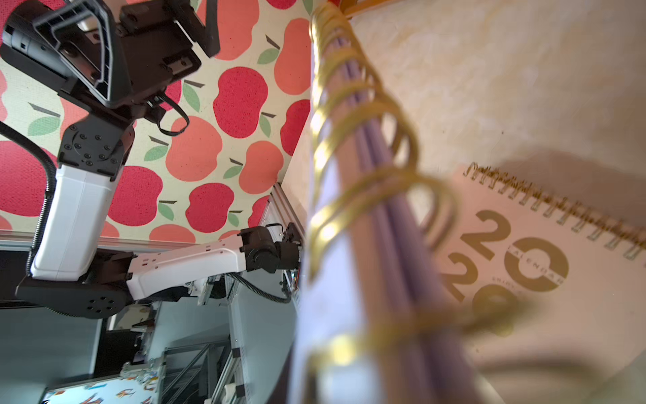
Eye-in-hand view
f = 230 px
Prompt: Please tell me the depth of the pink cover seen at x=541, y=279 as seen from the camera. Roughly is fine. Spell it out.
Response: six inches

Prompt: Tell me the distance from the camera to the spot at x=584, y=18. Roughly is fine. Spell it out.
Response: nine inches

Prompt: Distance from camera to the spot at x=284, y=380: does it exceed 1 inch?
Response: yes

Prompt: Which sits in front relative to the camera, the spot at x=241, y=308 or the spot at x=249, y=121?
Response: the spot at x=249, y=121

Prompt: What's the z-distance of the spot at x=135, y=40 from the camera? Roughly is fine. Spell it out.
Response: seven inches

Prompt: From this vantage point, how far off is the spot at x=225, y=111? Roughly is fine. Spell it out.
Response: twenty-five inches

